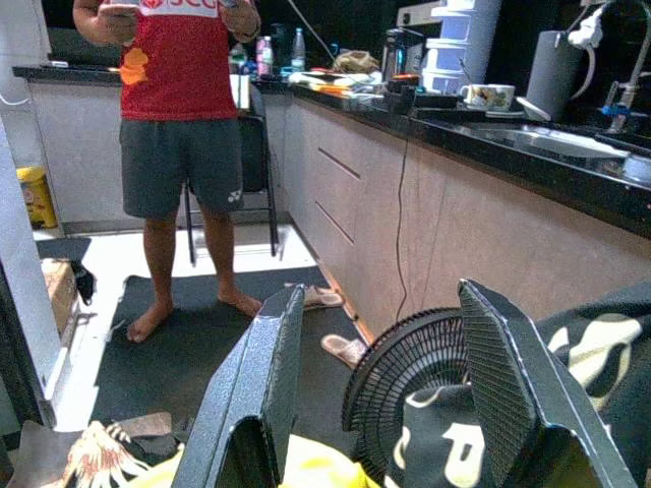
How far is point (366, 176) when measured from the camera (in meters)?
1.30

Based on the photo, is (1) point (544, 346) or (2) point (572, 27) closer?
(1) point (544, 346)

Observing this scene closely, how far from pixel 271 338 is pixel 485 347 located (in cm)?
4.5

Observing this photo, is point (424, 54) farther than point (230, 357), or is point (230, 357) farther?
point (424, 54)

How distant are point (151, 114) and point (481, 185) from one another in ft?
2.91

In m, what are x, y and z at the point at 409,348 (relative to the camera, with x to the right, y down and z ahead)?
(0.113, 0.154, 0.626)

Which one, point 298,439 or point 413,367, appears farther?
point 413,367

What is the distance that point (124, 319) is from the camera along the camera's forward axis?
4.743 feet

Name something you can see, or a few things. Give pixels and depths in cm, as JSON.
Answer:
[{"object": "black fan", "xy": [408, 381], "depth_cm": 63.1}]

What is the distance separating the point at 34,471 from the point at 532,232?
115.0 cm

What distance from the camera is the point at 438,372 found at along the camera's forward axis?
64.5 cm

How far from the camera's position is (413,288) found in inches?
43.13

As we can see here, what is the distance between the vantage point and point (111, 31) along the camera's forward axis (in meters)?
0.98

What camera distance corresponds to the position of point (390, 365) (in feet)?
2.03

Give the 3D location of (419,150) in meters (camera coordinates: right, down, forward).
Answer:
(0.208, -0.227, 1.014)

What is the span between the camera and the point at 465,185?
0.88 m

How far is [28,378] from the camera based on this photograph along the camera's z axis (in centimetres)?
98.0

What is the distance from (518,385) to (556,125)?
1.31 metres
